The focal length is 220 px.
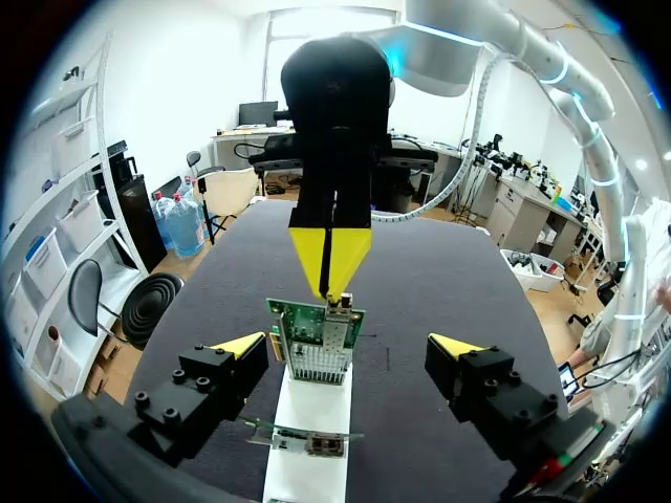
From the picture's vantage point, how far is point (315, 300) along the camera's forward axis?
33.0cm

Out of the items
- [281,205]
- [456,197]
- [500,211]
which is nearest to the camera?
[281,205]

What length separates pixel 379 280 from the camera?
14.86 inches

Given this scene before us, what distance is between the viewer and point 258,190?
1382 mm

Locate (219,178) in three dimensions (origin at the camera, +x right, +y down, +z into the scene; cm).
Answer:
(-72.2, -44.5, 105.9)

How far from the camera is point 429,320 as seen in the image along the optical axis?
31.7cm

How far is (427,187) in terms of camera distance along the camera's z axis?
2452 millimetres

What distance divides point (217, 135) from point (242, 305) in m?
2.52

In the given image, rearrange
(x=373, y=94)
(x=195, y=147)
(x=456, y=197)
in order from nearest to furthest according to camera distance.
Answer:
(x=373, y=94) → (x=195, y=147) → (x=456, y=197)

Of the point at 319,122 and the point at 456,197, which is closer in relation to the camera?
the point at 319,122

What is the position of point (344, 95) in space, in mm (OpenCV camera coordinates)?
(-1, -102, 114)

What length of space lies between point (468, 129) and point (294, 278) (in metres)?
2.96

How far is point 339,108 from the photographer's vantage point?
123mm

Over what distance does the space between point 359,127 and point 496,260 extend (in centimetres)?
49.8

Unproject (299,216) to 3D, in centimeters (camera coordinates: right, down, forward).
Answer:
(-2.7, -2.4, 12.7)

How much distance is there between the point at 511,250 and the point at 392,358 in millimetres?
1914

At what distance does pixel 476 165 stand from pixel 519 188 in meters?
0.72

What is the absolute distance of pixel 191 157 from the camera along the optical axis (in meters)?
1.62

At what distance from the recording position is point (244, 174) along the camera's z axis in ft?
3.71

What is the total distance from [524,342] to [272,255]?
502 millimetres

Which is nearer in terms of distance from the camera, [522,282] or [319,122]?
[319,122]

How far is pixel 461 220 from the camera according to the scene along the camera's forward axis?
232.7 centimetres

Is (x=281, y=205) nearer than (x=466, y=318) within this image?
No
